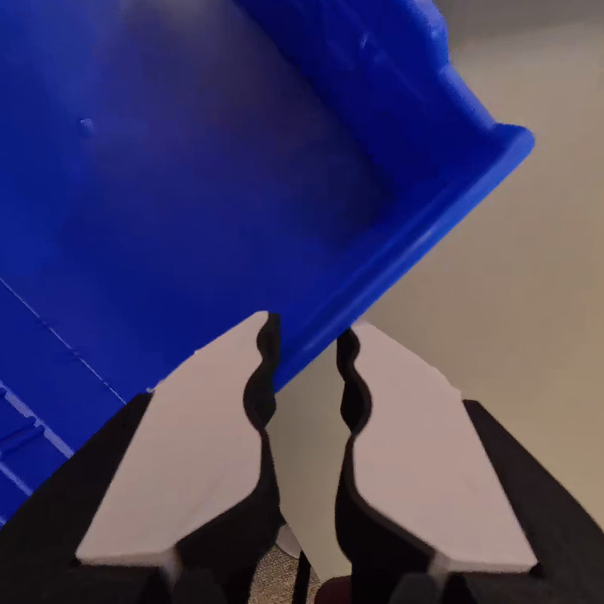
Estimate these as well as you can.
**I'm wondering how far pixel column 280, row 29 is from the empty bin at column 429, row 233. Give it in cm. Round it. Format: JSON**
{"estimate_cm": 11}

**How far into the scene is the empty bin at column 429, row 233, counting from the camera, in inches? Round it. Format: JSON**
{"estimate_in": 5}

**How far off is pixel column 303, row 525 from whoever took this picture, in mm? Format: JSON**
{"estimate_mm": 235}

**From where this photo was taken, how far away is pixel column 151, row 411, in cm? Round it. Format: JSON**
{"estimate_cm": 9}

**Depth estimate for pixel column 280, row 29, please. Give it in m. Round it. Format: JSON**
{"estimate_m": 0.18}

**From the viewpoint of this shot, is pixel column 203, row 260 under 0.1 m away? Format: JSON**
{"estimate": false}

